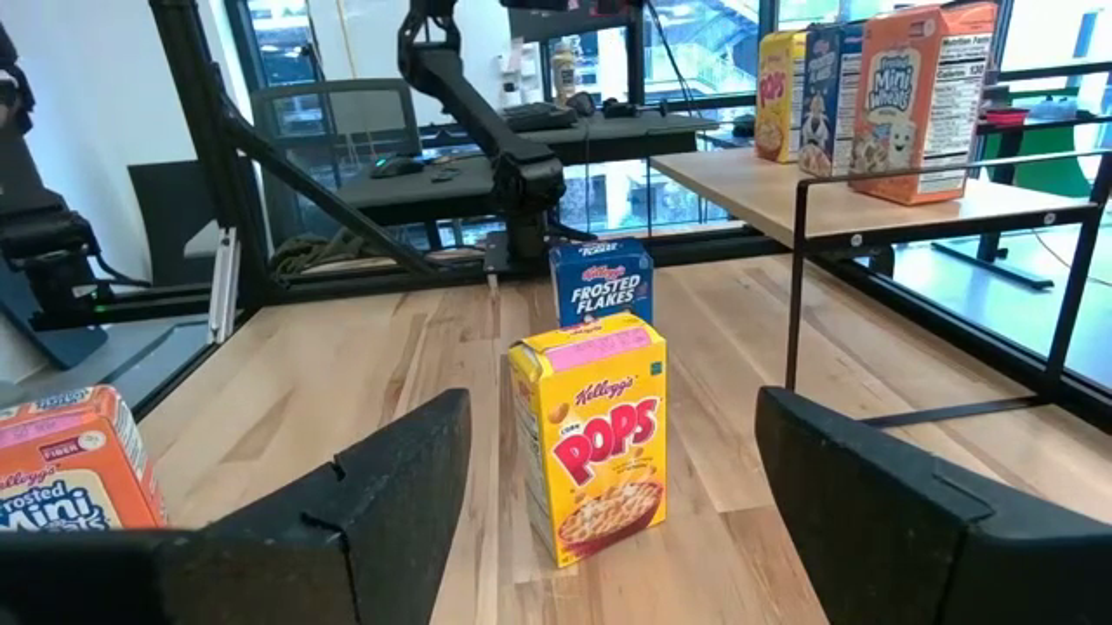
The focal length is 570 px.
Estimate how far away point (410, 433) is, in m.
0.084
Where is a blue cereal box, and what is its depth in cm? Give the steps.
Position in the image: (600, 269)
Edge pixels: (552, 284), (649, 279)
Size in the image = √((649 − 552)² + (284 − 279)²) = 97 px
Real size ≈ 7.5 cm
Distance from the camera = focal length × real size / size in the image = 570 × 7.5 / 97 = 44.1 cm
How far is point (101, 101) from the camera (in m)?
2.926
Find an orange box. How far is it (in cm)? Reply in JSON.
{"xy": [79, 485], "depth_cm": 25.8}
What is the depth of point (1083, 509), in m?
0.318
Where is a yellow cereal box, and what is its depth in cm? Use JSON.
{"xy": [588, 367], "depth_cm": 27.1}
